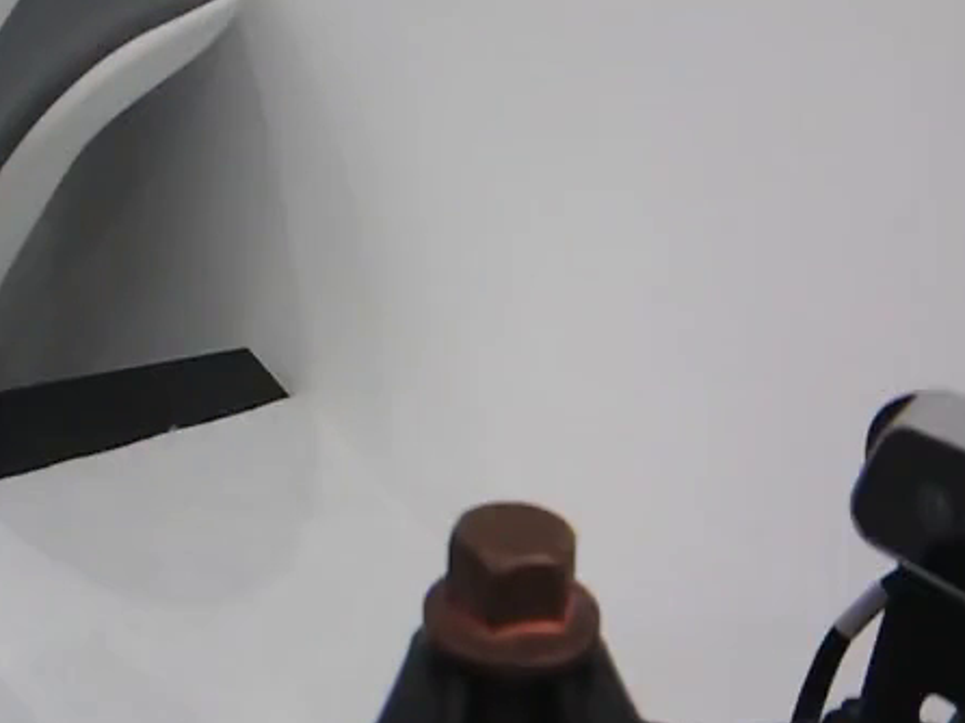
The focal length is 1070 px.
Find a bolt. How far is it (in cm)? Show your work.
Position in the image: (511, 550)
Opposite edges: (448, 566), (574, 566)
Span in pixels = 574 - 448 = 126 px
True span: about 1.2 cm
Depth = focal length * true span / span in pixels = 1070 * 1.2 / 126 = 10.2 cm
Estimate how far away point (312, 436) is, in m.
0.670
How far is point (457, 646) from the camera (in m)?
0.100
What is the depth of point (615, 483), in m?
0.550
